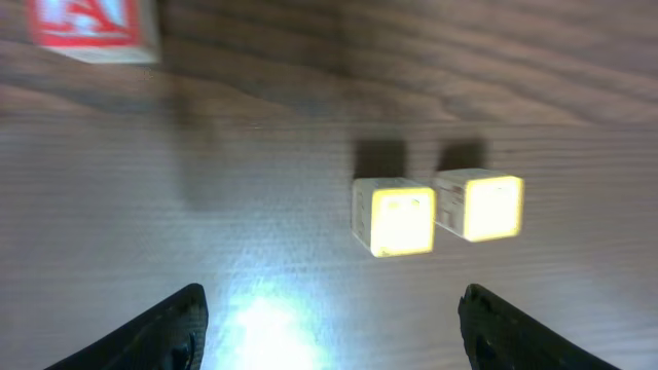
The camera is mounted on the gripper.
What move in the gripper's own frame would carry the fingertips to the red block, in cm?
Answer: 7.6 to the left; 7.0 up; 5.1 forward
